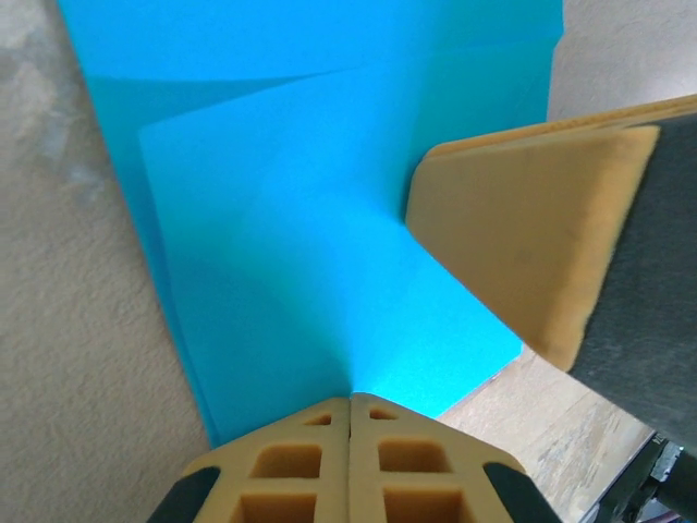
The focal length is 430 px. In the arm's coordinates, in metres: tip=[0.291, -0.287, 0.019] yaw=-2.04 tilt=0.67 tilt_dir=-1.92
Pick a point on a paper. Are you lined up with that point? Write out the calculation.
Paper: at (269, 125)
Spot straight below the gripper: (340, 407)
Offset right in the picture ≈ -0.014 m
Offset up in the picture ≈ 0.061 m
Picture right, in the arm's axes = (cos(yaw), sin(yaw)) = (cos(-2.04), sin(-2.04)) = (-0.452, -0.892)
Picture up, in the arm's axes = (-sin(yaw), cos(yaw)) = (0.892, -0.452)
Move = offset right × picture right + offset up × picture up = -0.014 × (-0.452, -0.892) + 0.061 × (0.892, -0.452) = (0.061, -0.015) m
New position = tip + move = (0.291, -0.287) + (0.061, -0.015) = (0.352, -0.302) m
Distance to move = √(0.061² + (-0.015)²) = 0.063 m
Lined up (within 0.02 m)? 0.063 ≥ 0.02, so no
